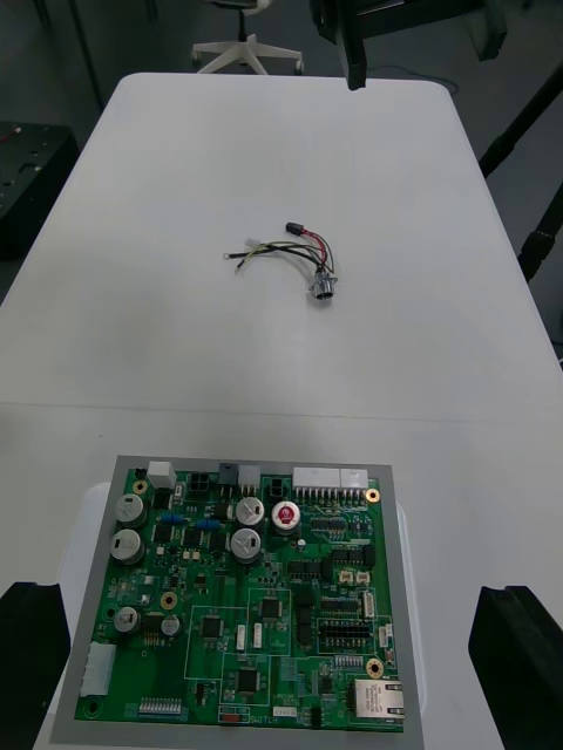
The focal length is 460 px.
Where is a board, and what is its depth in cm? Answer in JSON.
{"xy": [313, 624], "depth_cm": 26.6}
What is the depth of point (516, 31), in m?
3.121
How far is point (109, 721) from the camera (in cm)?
24.0
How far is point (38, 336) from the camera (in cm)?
58.9
